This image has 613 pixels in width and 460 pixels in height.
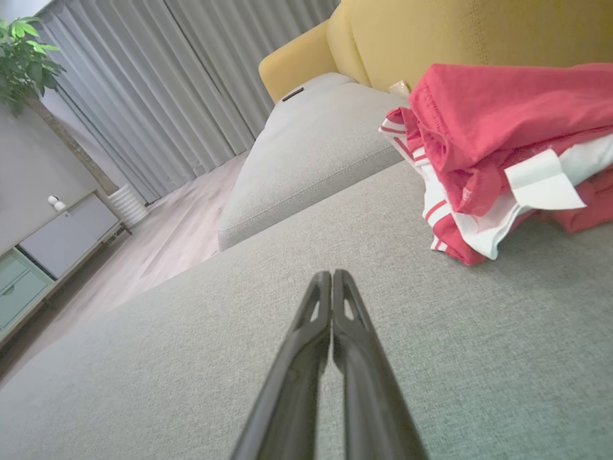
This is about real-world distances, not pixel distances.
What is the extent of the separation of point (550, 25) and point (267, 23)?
345.6cm

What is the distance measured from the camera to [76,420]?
0.28 metres

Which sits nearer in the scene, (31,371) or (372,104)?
(31,371)

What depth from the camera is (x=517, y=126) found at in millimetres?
175

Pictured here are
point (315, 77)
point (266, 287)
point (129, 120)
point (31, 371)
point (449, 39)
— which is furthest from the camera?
point (129, 120)

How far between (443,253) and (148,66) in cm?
408.5

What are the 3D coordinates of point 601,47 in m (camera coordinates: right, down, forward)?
(0.461, -0.288, 0.462)

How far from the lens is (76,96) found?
362.1cm

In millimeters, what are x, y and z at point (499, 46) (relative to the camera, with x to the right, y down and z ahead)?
(297, -284, 479)

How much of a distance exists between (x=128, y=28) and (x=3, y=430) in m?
3.99

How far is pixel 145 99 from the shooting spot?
11.940 feet

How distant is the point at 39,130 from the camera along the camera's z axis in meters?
3.11

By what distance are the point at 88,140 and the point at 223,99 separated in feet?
5.20

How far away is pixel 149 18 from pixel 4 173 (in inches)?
77.52

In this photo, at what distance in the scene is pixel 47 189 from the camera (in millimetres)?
2903

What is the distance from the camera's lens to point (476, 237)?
18.5 centimetres

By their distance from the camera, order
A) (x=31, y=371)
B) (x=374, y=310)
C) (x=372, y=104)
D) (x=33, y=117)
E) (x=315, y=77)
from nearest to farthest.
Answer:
(x=374, y=310) → (x=31, y=371) → (x=372, y=104) → (x=315, y=77) → (x=33, y=117)

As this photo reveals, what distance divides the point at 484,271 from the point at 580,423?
0.309 feet

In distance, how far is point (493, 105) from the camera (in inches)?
8.36

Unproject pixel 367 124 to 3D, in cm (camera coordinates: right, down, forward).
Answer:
(13.6, -23.3, 70.7)

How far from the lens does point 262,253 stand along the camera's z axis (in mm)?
372

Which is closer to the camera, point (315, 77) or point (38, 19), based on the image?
point (315, 77)

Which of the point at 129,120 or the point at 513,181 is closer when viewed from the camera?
the point at 513,181
